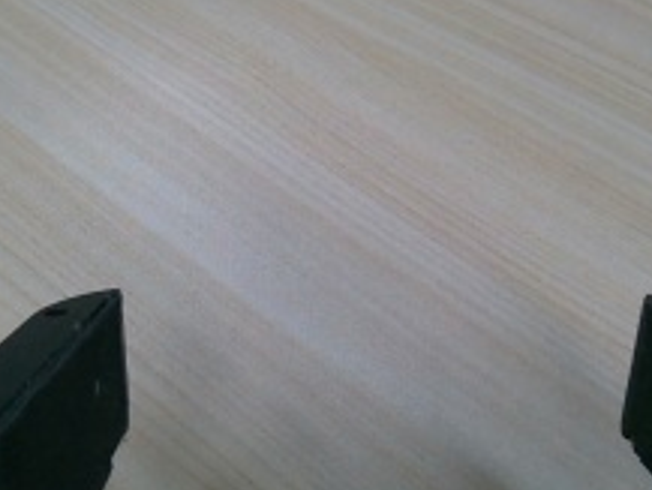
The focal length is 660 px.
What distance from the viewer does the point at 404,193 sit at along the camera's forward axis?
15.7 centimetres

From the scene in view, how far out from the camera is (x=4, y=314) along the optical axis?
13.4cm

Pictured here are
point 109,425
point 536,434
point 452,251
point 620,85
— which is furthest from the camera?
point 620,85

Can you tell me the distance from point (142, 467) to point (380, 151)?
3.58 inches

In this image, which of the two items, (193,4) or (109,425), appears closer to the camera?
(109,425)

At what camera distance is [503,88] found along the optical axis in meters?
0.177

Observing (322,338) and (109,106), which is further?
(109,106)

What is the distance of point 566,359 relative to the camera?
138 millimetres

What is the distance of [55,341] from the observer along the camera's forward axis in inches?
2.95

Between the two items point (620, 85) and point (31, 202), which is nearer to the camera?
point (31, 202)

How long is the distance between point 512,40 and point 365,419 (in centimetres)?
11.7

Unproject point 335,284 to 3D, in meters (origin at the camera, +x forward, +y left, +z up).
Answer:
(0.143, -0.002, -0.009)

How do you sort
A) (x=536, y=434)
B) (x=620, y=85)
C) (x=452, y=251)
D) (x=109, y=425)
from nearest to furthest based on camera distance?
(x=109, y=425), (x=536, y=434), (x=452, y=251), (x=620, y=85)

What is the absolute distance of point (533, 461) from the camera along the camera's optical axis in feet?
0.416

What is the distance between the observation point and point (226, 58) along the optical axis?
0.573 ft

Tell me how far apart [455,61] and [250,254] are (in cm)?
8.1

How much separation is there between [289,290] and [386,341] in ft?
0.077

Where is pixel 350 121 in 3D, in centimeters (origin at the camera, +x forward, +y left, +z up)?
(16.7, -0.6, 3.1)

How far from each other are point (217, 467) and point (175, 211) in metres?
0.059

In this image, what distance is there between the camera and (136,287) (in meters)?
0.139

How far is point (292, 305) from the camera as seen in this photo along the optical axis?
140 millimetres

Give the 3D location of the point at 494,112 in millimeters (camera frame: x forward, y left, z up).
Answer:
(172, -44, 34)

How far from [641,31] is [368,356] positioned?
132mm
